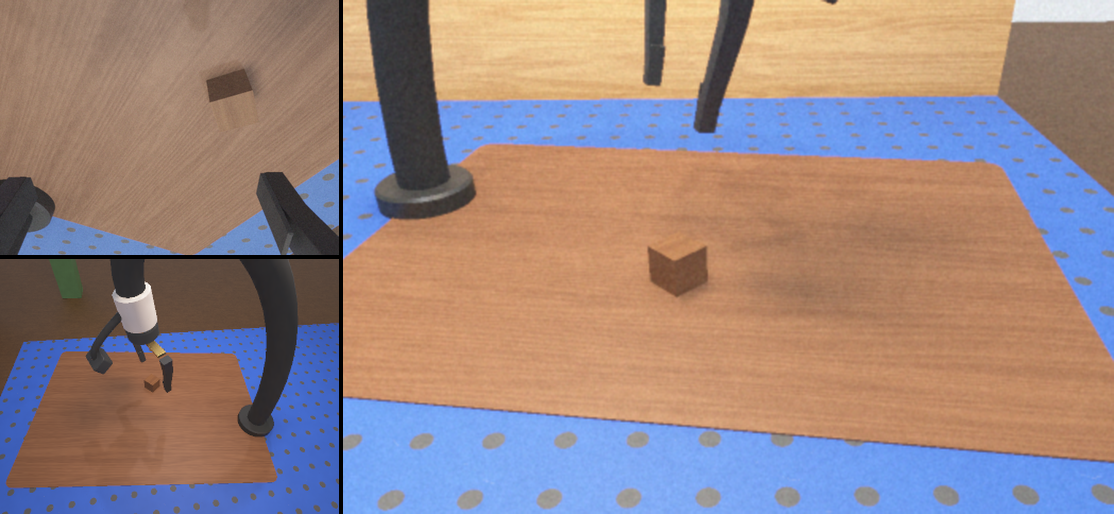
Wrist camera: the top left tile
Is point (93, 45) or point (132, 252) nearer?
point (93, 45)

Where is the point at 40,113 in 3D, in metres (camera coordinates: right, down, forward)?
(-0.121, -0.013, 0.254)

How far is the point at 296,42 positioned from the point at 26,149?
275 mm

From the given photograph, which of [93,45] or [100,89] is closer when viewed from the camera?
[93,45]

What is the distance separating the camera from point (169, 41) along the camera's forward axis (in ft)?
0.677

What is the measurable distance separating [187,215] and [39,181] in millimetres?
192

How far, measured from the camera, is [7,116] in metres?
0.258

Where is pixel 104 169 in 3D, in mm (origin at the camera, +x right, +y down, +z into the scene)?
(-73, 47, 305)

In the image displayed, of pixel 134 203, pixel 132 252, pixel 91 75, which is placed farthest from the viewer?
pixel 132 252

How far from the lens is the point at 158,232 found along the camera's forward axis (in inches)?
15.57

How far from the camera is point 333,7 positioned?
7.42 inches

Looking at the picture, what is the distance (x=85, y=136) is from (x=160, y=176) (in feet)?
0.316

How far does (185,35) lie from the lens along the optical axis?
20.3 centimetres

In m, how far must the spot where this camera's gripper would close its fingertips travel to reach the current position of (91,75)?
0.134

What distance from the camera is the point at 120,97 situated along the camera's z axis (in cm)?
24.1

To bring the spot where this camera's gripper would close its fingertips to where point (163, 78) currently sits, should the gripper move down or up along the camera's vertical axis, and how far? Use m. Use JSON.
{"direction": "up", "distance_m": 0.068}

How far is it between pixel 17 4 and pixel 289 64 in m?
0.208

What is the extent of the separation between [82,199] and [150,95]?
185mm

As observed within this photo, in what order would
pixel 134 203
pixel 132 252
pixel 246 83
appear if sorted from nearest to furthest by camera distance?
pixel 246 83 → pixel 134 203 → pixel 132 252

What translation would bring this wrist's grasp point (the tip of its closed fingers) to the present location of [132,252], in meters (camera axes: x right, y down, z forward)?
(-0.050, 0.177, 0.317)

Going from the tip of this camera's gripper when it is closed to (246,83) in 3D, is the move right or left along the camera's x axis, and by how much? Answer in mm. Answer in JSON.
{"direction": "right", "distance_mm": 69}

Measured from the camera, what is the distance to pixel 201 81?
0.752ft

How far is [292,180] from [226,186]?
76mm

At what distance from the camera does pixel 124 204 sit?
350 mm

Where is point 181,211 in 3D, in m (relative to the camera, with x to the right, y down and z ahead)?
(0.016, 0.111, 0.359)

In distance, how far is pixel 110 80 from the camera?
0.230m
